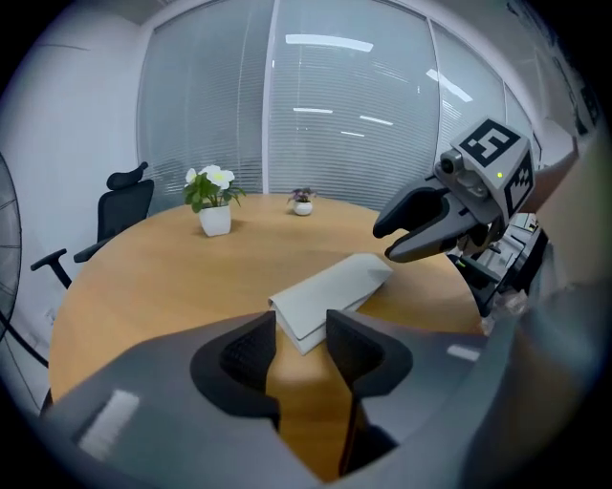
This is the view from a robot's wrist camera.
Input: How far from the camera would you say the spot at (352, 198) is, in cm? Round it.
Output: approximately 86 centimetres
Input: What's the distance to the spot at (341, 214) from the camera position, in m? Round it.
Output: approximately 0.51 metres
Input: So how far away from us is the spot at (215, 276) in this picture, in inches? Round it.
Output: approximately 8 inches
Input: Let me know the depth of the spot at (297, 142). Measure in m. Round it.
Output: approximately 0.71 metres
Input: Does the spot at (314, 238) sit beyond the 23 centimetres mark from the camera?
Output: yes
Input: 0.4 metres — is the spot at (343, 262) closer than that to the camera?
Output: yes
